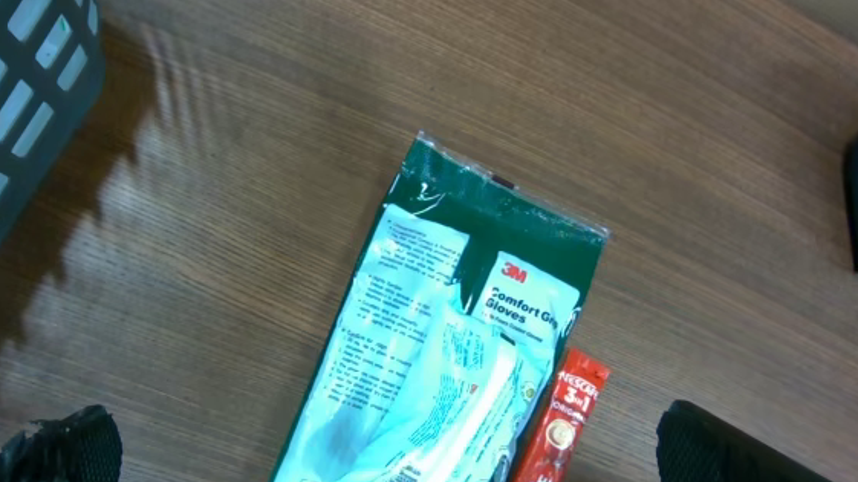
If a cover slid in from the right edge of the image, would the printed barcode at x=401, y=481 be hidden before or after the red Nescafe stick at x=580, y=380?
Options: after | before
after
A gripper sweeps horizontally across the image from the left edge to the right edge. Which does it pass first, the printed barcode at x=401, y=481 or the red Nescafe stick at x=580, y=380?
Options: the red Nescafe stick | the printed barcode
the printed barcode
